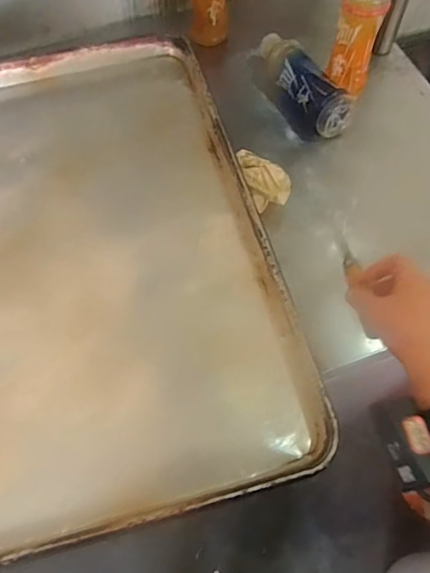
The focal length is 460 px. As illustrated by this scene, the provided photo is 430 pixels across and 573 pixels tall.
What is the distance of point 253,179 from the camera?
28.33 inches

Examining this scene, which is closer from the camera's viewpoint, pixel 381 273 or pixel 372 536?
pixel 381 273

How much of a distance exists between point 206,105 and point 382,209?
34.2cm

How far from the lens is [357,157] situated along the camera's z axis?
811 millimetres

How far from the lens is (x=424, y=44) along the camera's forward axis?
1.276m

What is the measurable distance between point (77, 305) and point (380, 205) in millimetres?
525

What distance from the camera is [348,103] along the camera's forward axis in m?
0.761

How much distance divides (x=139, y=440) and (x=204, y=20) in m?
0.765

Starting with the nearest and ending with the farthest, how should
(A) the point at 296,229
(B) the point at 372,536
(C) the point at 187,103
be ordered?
1. (C) the point at 187,103
2. (A) the point at 296,229
3. (B) the point at 372,536

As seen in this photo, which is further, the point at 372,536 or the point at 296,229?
the point at 372,536

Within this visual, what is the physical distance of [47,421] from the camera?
16.50 inches

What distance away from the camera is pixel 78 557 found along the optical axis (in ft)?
3.832

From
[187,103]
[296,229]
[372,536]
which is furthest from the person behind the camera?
[372,536]

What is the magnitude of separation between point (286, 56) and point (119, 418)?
662 mm

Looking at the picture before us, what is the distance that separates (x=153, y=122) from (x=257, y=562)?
1.088 metres

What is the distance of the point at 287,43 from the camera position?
0.822 m

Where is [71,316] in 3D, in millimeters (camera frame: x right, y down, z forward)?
(-150, 36, 476)

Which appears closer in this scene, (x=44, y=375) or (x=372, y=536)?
(x=44, y=375)

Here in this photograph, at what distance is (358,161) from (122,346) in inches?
21.75

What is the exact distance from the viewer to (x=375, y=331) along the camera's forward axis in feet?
1.434

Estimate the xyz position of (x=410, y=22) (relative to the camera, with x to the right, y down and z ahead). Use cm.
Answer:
(50.6, -67.0, 126.0)

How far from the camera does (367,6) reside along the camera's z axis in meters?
0.700

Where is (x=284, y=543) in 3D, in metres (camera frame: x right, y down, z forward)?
(0.189, 0.707, 1.184)
